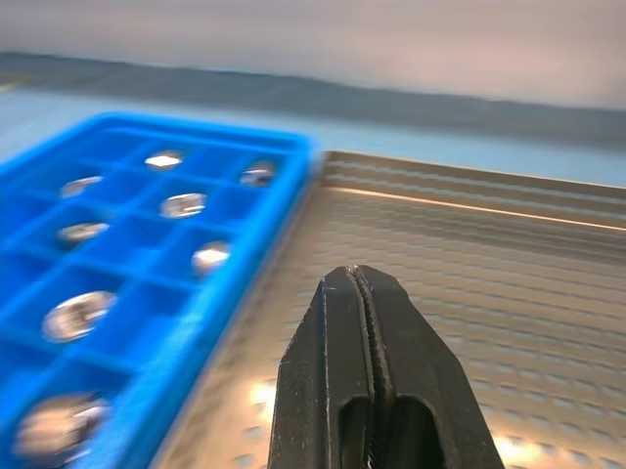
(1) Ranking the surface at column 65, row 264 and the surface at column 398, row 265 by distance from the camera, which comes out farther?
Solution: the surface at column 398, row 265
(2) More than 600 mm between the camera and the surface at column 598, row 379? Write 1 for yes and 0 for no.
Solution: 0
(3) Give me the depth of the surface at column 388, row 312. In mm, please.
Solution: approximately 73 mm
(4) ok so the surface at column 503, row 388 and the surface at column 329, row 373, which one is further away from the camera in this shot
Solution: the surface at column 503, row 388
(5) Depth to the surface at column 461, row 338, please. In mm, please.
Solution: approximately 294 mm
